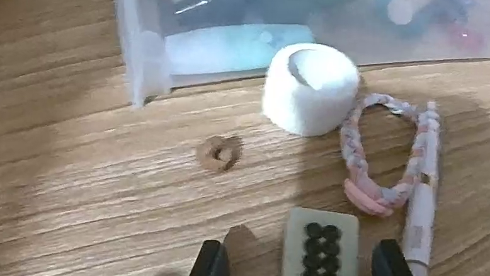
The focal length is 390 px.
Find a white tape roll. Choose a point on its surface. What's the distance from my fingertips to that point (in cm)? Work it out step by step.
Where the fingertips would meet: pixel (300, 254), depth ~ 13.1 cm
White tape roll: pixel (310, 91), depth ~ 15.3 cm
Forward = object depth - fingertip depth = 15.3 - 13.1 = 2.2 cm
Right of the fingertips ~ 0.4 cm
Down from the fingertips ~ -5.9 cm
Straight-line distance = sqrt(forward**2 + right**2 + down**2) = sqrt(2.2**2 + 0.4**2 + (-5.9)**2) = 6.3 cm
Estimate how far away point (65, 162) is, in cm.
13.8
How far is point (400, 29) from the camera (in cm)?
18.9
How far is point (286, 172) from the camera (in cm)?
15.8
